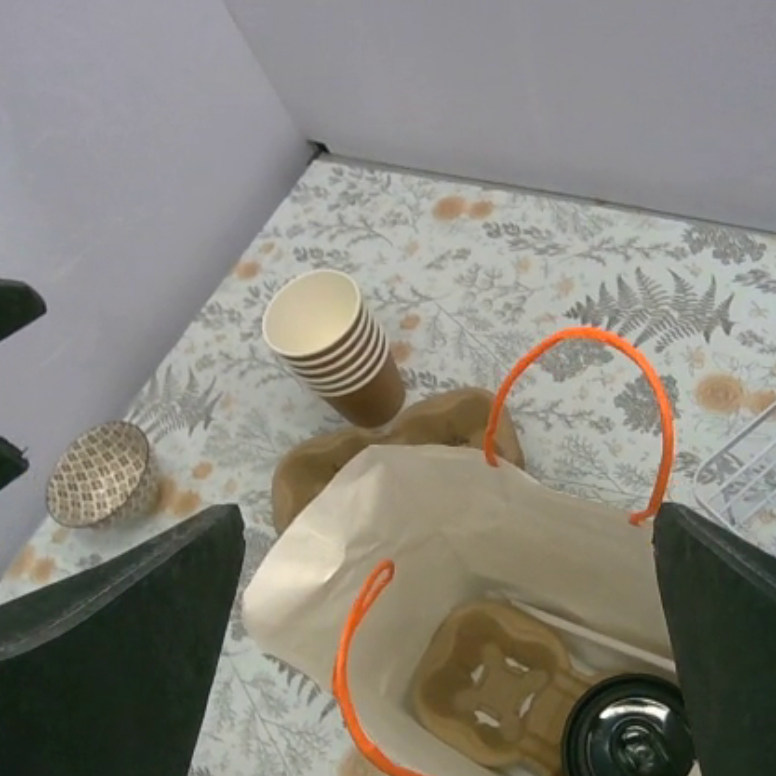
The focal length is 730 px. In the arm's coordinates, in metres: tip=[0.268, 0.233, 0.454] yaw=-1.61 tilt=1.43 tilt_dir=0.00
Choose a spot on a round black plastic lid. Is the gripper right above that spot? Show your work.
Round black plastic lid: pixel (628, 754)
Where the gripper would land: (622, 750)
Gap right in the image ≈ 0.003 m
Gap up in the image ≈ -0.002 m
Image right, in the arm's axes = (cos(yaw), sin(yaw)) = (cos(-1.61), sin(-1.61)) = (-0.039, -0.999)
Image up, in the arm's axes = (-sin(yaw), cos(yaw)) = (0.999, -0.039)
Move = gap right · image right + gap up · image up = 0.003 · (-0.039, -0.999) + (-0.002) · (0.999, -0.039) = (-0.002, -0.003) m
Target = tip + move = (0.268, 0.233) + (-0.002, -0.003) = (0.266, 0.230) m
Distance to move = √((-0.002)² + (-0.003)²) = 0.004 m
Lined up (within 0.02 m)? 0.004 < 0.02, so yes
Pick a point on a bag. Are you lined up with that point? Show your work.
Bag: pixel (421, 531)
Where the gripper would land: (622, 750)
Gap right in the image ≈ -0.098 m
Gap up in the image ≈ 0.117 m
Image right, in the arm's axes = (cos(yaw), sin(yaw)) = (cos(-1.61), sin(-1.61)) = (-0.039, -0.999)
Image up, in the arm's axes = (-sin(yaw), cos(yaw)) = (0.999, -0.039)
Move = gap right · image right + gap up · image up = -0.098 · (-0.039, -0.999) + 0.117 · (0.999, -0.039) = (0.121, 0.093) m
Target = tip + move = (0.268, 0.233) + (0.121, 0.093) = (0.389, 0.326) m
Distance to move = √(0.121² + 0.093²) = 0.153 m
Lined up (within 0.02 m)? 0.153 ≥ 0.02, so no
